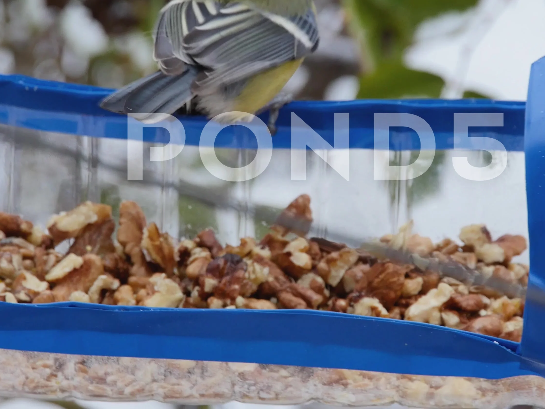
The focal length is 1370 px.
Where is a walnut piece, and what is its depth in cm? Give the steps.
Location: (77, 220)
Endpoints: (48, 232), (109, 206)
Size in the image = √((109 − 48)² + (232 − 206)²) = 66 px
Real size ≈ 2.4 cm
Distance from the camera = focal length × real size ÷ size in the image = 1370 × 2.4 ÷ 66 = 49.8 cm
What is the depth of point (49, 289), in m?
0.464
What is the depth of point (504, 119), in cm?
50.2
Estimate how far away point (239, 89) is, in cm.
52.8
